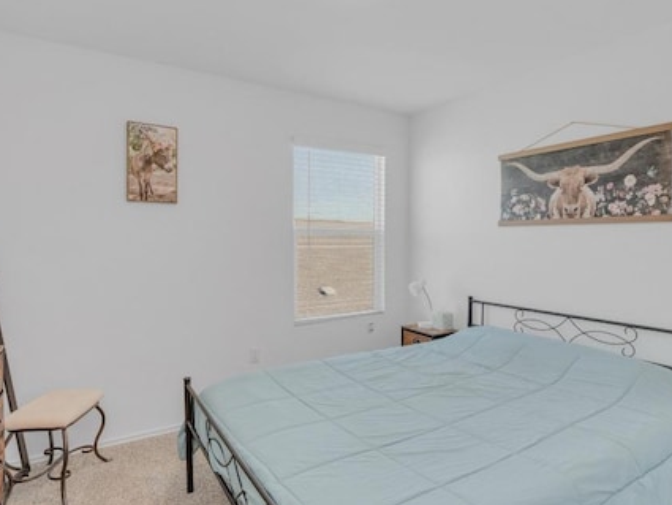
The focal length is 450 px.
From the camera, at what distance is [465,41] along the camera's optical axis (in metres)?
2.80

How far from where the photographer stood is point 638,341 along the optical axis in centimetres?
268

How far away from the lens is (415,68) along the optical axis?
3.27 meters

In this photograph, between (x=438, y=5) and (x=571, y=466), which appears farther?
(x=438, y=5)

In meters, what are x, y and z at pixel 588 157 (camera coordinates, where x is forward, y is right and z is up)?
(2.89, 1.71, 0.64)

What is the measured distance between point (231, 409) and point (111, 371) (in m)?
1.48

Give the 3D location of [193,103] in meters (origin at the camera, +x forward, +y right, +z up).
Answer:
(3.45, -1.09, 1.16)

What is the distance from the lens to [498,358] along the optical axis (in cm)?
292

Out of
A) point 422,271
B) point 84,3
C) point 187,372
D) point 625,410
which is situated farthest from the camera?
point 422,271

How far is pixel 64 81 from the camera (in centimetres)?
302

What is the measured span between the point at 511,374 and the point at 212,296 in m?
2.27

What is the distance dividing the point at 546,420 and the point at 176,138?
9.93 feet

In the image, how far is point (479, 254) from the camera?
3746mm

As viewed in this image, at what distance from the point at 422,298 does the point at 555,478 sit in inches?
113

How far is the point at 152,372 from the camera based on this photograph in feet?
11.2

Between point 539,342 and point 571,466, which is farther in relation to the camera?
point 539,342

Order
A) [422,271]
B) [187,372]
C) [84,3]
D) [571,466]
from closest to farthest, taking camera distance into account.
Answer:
[571,466]
[84,3]
[187,372]
[422,271]

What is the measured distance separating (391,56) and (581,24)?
120 centimetres

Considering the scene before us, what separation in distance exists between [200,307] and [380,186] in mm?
2052

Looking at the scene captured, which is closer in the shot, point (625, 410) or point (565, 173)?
point (625, 410)

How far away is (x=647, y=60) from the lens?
2.55 metres

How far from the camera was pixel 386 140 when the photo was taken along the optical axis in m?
4.39

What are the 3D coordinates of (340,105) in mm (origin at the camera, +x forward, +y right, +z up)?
(4108, 53, 1385)
